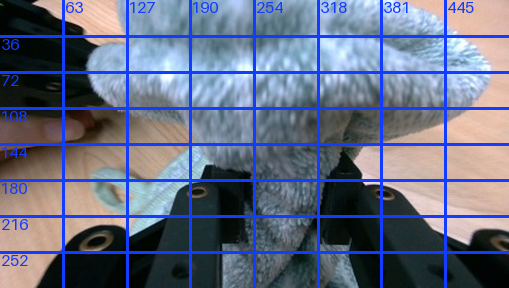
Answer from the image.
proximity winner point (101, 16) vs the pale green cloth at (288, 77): pale green cloth at (288, 77)
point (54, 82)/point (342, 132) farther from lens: point (54, 82)
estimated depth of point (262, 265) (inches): 3.2
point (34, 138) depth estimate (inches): 6.0
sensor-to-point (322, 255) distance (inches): 3.4
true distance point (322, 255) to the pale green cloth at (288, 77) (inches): 2.4
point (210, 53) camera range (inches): 2.2
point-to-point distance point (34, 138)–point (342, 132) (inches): 6.8
